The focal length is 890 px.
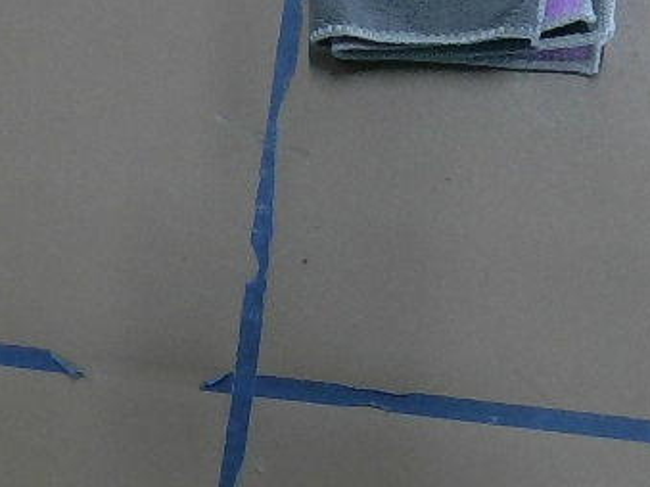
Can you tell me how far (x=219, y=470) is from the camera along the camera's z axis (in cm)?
39.6

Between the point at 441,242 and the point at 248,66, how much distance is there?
120mm

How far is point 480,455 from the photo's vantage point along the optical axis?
0.379 metres

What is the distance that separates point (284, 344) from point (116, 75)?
14.7cm

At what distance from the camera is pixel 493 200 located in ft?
1.282

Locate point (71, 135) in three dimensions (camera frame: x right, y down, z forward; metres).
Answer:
(-0.115, -0.049, 0.425)

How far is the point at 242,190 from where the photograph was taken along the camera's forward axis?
409 millimetres

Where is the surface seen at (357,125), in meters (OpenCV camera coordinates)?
(0.015, -0.053, 0.404)

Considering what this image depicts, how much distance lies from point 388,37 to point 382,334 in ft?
0.426

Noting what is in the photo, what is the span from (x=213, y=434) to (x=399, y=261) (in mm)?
113

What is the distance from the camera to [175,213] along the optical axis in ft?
1.355

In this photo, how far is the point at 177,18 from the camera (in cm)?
42.3

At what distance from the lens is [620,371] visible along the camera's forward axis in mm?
374

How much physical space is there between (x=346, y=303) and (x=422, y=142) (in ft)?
0.263

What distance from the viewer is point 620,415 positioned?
14.63 inches

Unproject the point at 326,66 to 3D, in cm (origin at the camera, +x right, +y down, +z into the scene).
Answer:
(0.1, -8.1, 41.0)

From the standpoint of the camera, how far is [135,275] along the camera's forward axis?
413 mm

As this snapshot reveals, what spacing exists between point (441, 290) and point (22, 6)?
0.777 feet
